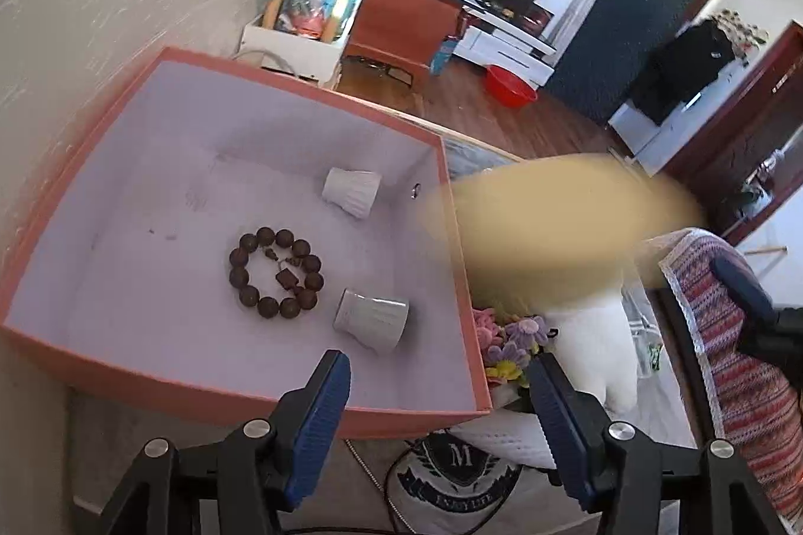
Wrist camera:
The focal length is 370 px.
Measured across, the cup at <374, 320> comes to 2.5 inches.
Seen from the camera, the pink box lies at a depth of 10.6 inches.
